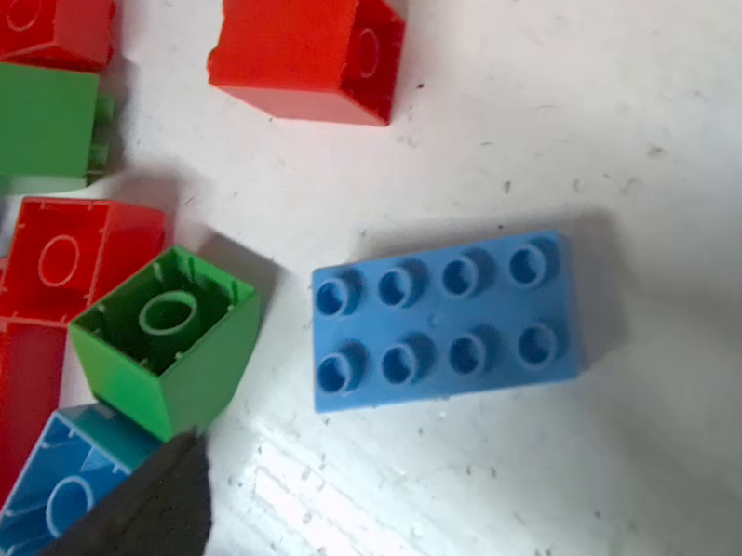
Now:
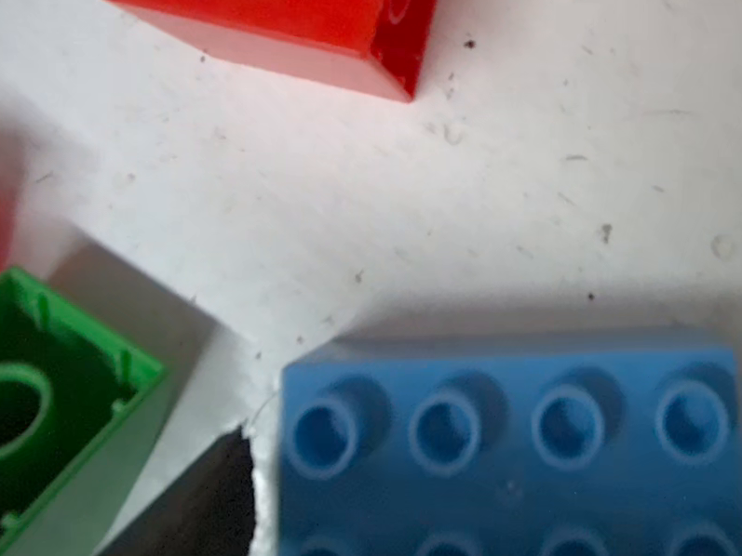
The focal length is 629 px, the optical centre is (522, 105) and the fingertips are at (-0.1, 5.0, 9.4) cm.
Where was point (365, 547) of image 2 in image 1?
[354, 354]
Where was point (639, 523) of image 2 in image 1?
[499, 325]
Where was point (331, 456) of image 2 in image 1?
[335, 309]
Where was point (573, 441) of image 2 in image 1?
[462, 286]
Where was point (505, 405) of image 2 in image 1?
[427, 272]
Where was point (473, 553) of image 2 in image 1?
[410, 351]
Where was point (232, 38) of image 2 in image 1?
[278, 101]
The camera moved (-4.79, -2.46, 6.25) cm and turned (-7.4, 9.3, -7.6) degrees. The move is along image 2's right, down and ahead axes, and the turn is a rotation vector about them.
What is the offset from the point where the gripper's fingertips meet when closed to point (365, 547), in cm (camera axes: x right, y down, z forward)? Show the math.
Match in image 1: (354, 354)
Lens distortion: small
Corrected for the turn = (354, 354) rotated by (7.4, -9.3, 7.6) degrees = (221, 245)
Disparity in y = 245 − 547 = -302 px
Pixels from centre = 245 − 105 = 140 px
Depth = (focal length × move down − pixels from centre × move ahead) / disparity = (629 × (-2.46) − 140 × 6.25) / (-302) = (-1547.34 − 875) / (-302) = -2422.34 / (-302) = 8.0 cm
Right of the camera ≈ -2.0 cm
Down from the camera ≈ 5.3 cm
From the fingertips = (right, down, depth) − fingertips = (-2.0, 5.3, 8.0) − (-0.1, 5.0, 9.4) = (-1.9, 0.3, -1.4) cm
If I closed now, would that point be between the fingertips? yes
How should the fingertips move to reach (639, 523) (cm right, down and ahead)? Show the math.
Match in image 1: (499, 325)
Lens distortion: small
Corrected for the turn = (499, 325) rotated by (7.4, -9.3, 7.6) degrees = (375, 230)
Disparity in y = 230 − 523 = -293 px
Pixels from centre = 230 − 105 = 125 px
Depth = (focal length × move down − pixels from centre × move ahead) / disparity = (629 × (-2.46) − 125 × 6.25) / (-293) = (-1547.34 − 781.25) / (-293) = -2328.59 / (-293) = 7.9 cm
Right of the camera ≈ 1.5 cm
Down from the camera ≈ 5.0 cm
From the fingertips = (right, down, depth) − fingertips = (1.5, 5.0, 7.9) − (-0.1, 5.0, 9.4) = (1.6, 0.0, -1.5) cm
If I closed now, would that point be between the fingertips? yes
